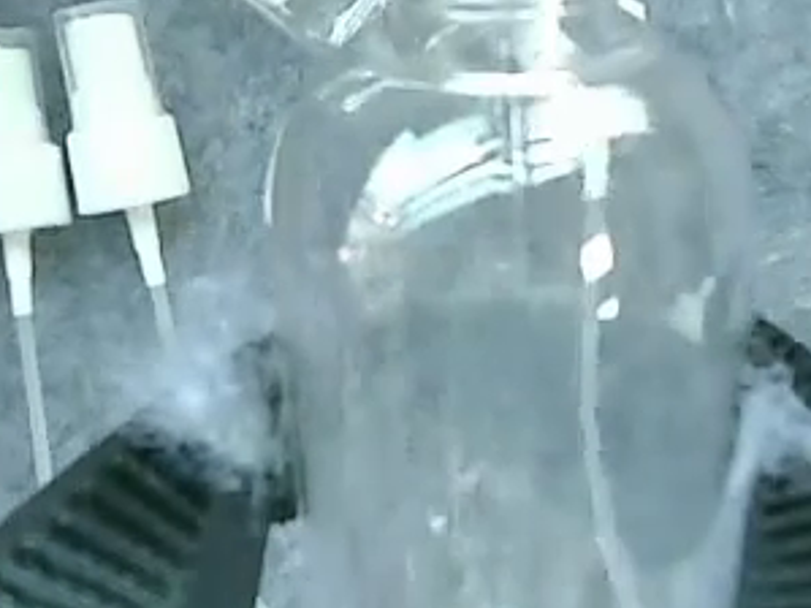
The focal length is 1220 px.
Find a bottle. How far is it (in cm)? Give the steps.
Position in the image: (513, 476)
Opposite edges: (280, 325), (744, 325)
Apparent span = 744 - 280 = 464 px
Actual span: about 4.4 cm
Distance from the camera = focal length * actual span / apparent span = 1220 * 4.4 / 464 = 11.6 cm
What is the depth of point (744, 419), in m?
0.111
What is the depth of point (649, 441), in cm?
11.1
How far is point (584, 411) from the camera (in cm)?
11.0
